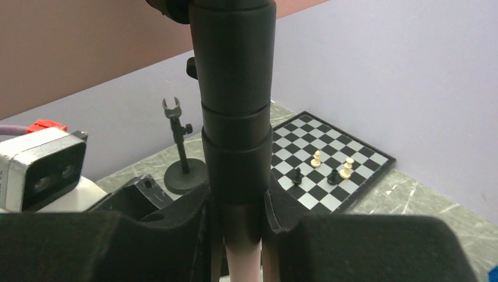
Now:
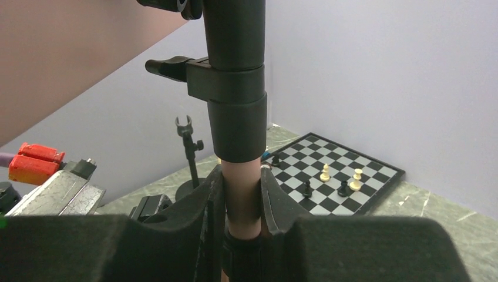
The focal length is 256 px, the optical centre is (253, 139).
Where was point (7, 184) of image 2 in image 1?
out of view
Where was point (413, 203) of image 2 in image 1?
[399, 193]
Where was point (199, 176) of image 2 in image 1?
[188, 157]
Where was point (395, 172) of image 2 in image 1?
[386, 159]
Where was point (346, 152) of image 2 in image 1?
[339, 135]
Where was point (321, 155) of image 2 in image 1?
[314, 138]
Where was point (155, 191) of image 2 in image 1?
[143, 171]
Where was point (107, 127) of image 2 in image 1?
[89, 105]
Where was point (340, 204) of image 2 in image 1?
[328, 192]
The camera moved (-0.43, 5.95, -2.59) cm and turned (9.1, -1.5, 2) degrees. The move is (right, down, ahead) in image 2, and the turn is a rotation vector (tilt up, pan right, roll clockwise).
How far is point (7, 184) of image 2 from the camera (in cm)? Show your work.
In image 1: out of view, so can't triangulate
Depth by eye ≈ 17.2 cm
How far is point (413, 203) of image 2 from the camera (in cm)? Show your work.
In image 1: (399, 193)
Lens distortion: small
Without the rotation = (399, 193) rotated by (-9.1, 1.5, -2) degrees = (418, 233)
Disparity in y = 233 − 203 = 30 px
Pixels from centre = 233 − 139 = 94 px
Depth = (focal length × move down − pixels from centre × move ahead) / disparity = (256 × 5.95 − 94 × (-2.59)) / 30 = (1523.2 − (-243.46)) / 30 = 1766.66 / 30 = 58.9 cm
